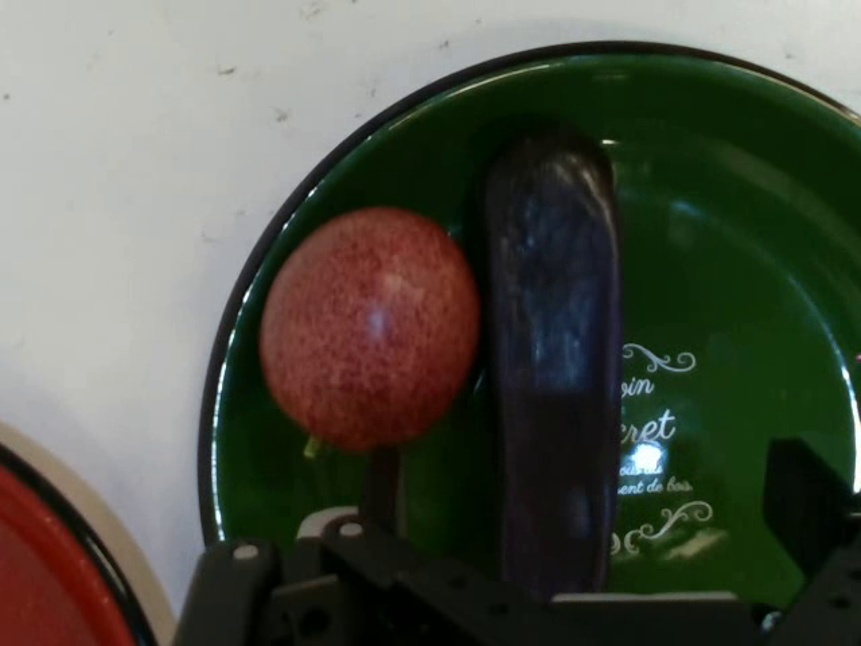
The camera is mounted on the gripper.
Q: Which of the round red fruit and the red plate at 42,565 is at the front, depth-wise? Reply in plain English.
A: That's the round red fruit.
Q: Measure the width of the round red fruit from the image. Reply in plain English.
A: 2.5 inches or so.
Q: Is the dark purple eggplant or is the green plate at 754,201 the farther one from the camera? Reply in plain English.
A: The green plate is further away.
